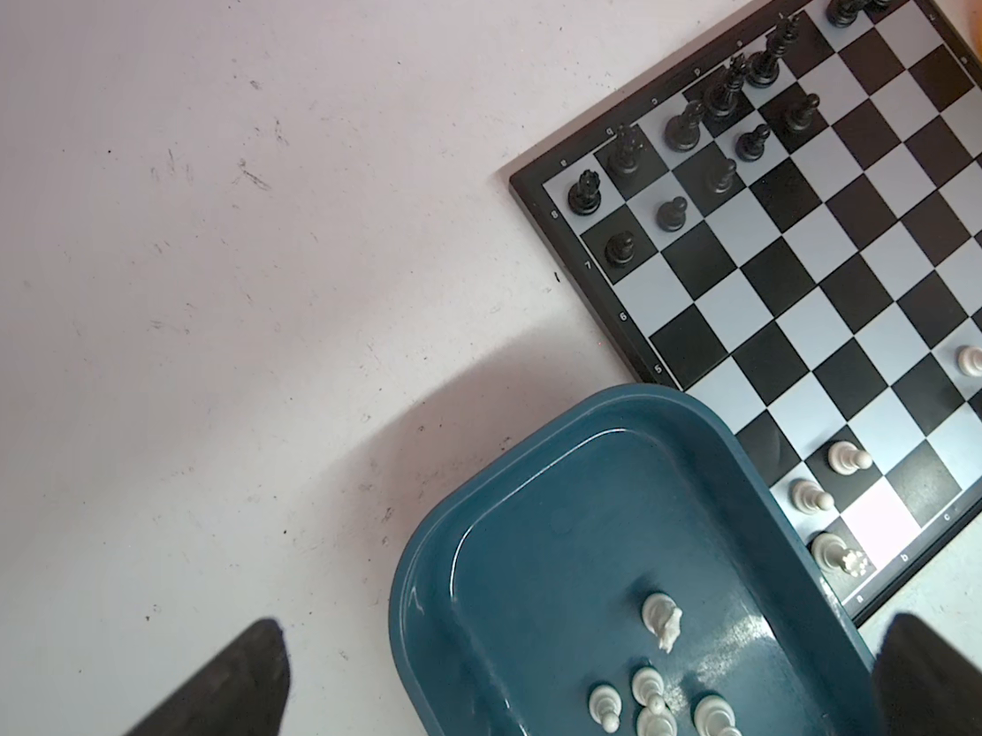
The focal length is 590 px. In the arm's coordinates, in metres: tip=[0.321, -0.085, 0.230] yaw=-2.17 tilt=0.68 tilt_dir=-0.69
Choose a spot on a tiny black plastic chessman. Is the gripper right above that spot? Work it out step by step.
Tiny black plastic chessman: pixel (587, 190)
Going straight down, the gripper lands at: (535, 521)
Offset right in the picture ~ 0.024 m
Offset up in the picture ~ 0.155 m
Picture right, in the arm's axes = (cos(yaw), sin(yaw)) = (cos(-2.17), sin(-2.17)) = (-0.564, -0.826)
Picture up, in the arm's axes = (-sin(yaw), cos(yaw)) = (0.826, -0.564)
Move = offset right * picture right + offset up * picture up = 0.024 * (-0.564, -0.826) + 0.155 * (0.826, -0.564) = (0.114, -0.107) m
Target = tip + move = (0.321, -0.085) + (0.114, -0.107) = (0.435, -0.192) m
Length of the move = sqrt(0.114**2 + (-0.107)**2) = 0.156 m
Lined up (within 0.02 m)? 0.156 >= 0.02, so no
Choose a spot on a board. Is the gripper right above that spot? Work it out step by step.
Board: pixel (805, 308)
Going straight down, the gripper lands at: (535, 521)
Offset right in the picture ~ 0.146 m
Offset up in the picture ~ 0.104 m
Picture right, in the arm's axes = (cos(yaw), sin(yaw)) = (cos(-2.17), sin(-2.17)) = (-0.564, -0.826)
Picture up, in the arm's axes = (-sin(yaw), cos(yaw)) = (0.826, -0.564)
Move = offset right * picture right + offset up * picture up = 0.146 * (-0.564, -0.826) + 0.104 * (0.826, -0.564) = (0.004, -0.179) m
Target = tip + move = (0.321, -0.085) + (0.004, -0.179) = (0.325, -0.264) m
Length of the move = sqrt(0.004**2 + (-0.179)**2) = 0.179 m
Lined up (within 0.02 m)? 0.179 >= 0.02, so no
